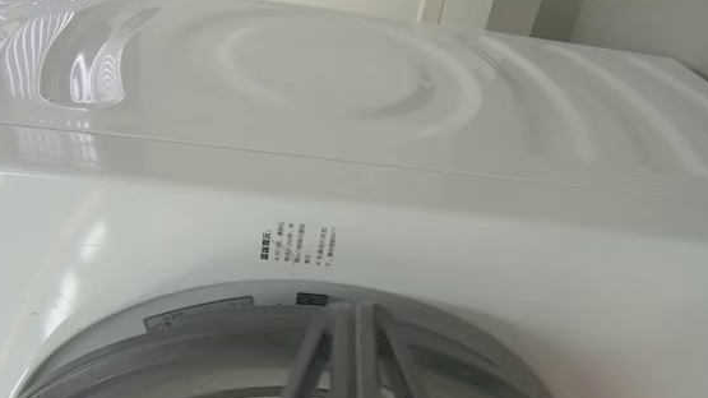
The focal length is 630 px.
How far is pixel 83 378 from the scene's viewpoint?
401 millimetres

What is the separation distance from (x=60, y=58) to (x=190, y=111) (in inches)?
6.17

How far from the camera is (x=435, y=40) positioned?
815 millimetres

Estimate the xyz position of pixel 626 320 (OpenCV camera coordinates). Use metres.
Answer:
(0.202, 0.091, 0.459)

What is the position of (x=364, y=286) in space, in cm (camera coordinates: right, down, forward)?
(0.6, 6.2, 43.3)

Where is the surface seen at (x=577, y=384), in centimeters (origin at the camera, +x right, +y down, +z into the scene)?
(17.7, 14.8, 48.6)

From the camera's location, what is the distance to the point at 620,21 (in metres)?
1.052

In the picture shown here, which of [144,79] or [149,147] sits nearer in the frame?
[149,147]

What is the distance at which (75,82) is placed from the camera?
1.689 ft

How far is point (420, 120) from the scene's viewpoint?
0.545m

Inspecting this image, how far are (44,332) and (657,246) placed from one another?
443 millimetres

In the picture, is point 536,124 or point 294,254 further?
point 536,124

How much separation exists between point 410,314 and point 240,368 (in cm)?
12.1

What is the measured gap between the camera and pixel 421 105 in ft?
1.914

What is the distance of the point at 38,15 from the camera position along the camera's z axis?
25.51 inches

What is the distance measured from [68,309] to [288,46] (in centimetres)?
37.7

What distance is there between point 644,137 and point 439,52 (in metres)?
0.268

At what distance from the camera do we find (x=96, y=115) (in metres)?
0.464

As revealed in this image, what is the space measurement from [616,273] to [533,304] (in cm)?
6.0

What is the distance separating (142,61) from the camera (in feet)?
1.893

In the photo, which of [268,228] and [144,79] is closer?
[268,228]
